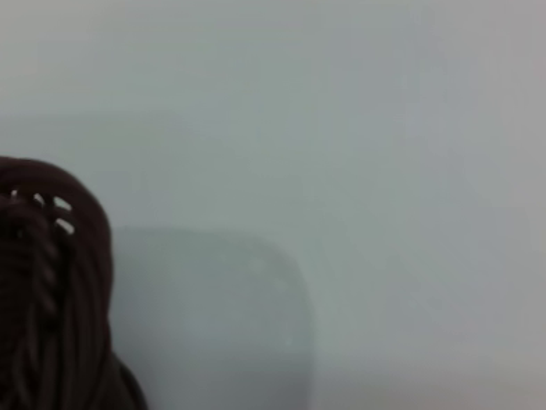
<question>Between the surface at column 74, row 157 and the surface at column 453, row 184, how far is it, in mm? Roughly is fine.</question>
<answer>158</answer>
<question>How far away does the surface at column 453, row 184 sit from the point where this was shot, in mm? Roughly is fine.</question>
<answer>282</answer>
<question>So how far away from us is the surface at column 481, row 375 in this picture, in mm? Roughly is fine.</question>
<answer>242</answer>
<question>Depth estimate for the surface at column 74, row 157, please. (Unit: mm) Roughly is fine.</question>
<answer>349</answer>
